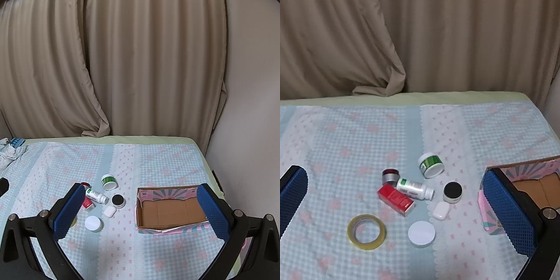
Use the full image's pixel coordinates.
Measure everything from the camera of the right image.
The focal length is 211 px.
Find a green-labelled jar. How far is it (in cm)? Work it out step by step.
Location: (431, 165)
Edges: (420, 171), (440, 158)
Apparent span = √((440 - 420)² + (171 - 158)²) = 24 px
True span ≈ 7.6 cm
Depth = focal length × true span / apparent span = 211 × 7.6 / 24 = 66.8 cm
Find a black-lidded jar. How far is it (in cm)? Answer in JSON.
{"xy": [452, 192], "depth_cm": 58.3}
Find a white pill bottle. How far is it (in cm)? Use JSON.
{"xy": [415, 188], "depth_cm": 60.2}
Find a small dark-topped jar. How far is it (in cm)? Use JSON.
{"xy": [390, 175], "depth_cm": 64.5}
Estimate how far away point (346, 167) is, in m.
0.75
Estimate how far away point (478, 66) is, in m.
1.01
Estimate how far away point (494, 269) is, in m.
0.42
